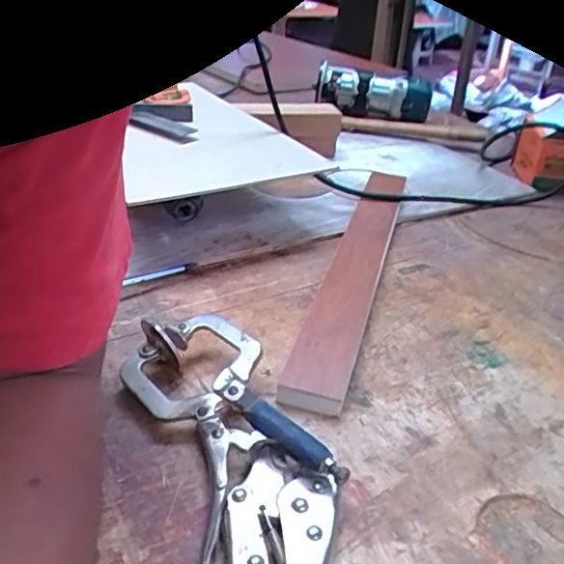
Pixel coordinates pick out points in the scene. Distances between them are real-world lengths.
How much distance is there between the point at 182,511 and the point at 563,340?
0.35 m

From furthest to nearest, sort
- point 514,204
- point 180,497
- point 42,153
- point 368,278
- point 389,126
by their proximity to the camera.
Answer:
1. point 389,126
2. point 514,204
3. point 368,278
4. point 180,497
5. point 42,153

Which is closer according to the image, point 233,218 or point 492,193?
point 233,218

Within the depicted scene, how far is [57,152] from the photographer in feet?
0.78

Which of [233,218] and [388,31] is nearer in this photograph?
[233,218]

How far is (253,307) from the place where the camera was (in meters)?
0.49

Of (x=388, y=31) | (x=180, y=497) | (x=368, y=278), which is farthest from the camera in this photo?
(x=388, y=31)

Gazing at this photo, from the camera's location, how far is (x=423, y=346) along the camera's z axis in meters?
0.46

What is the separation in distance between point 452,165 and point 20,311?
67.3cm

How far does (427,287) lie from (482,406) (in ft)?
0.51

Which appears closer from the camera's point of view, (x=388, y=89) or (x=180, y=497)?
(x=180, y=497)

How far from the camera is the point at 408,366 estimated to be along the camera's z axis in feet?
1.43

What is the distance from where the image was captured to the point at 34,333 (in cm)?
26.1

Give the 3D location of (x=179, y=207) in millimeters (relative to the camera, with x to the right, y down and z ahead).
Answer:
(-106, -77, 575)

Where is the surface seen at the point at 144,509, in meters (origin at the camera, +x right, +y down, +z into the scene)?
(-0.079, 0.130, 0.318)

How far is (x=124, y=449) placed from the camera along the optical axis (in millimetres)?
351

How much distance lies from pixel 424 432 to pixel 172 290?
0.829ft

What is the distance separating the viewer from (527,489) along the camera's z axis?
1.131ft

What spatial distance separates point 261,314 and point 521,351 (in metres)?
0.22

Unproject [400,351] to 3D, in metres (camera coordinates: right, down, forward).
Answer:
(0.096, 0.056, 0.452)

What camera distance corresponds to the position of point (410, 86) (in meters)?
0.96

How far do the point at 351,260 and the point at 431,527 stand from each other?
261mm

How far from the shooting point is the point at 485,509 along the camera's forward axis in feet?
1.10
